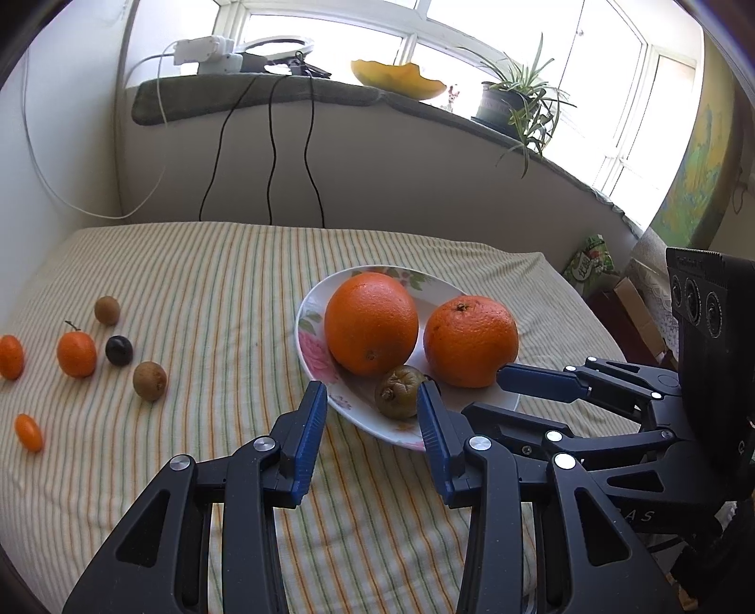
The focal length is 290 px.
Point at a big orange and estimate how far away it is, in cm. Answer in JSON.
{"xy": [371, 314], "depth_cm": 17.4}
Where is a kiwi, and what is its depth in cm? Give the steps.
Pixel: (397, 388)
Opposite edges: (390, 417), (406, 365)
Span in the image = sqrt((406 - 390)**2 + (417 - 365)**2) = 54 px
True span ~ 3.3 cm
Distance = focal length * true span / span in the image = 290 * 3.3 / 54 = 17.7 cm
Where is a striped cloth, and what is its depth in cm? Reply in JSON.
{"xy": [211, 297], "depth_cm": 22.9}
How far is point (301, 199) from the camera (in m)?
0.466
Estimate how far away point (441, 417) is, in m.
0.095
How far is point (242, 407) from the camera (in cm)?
16.9
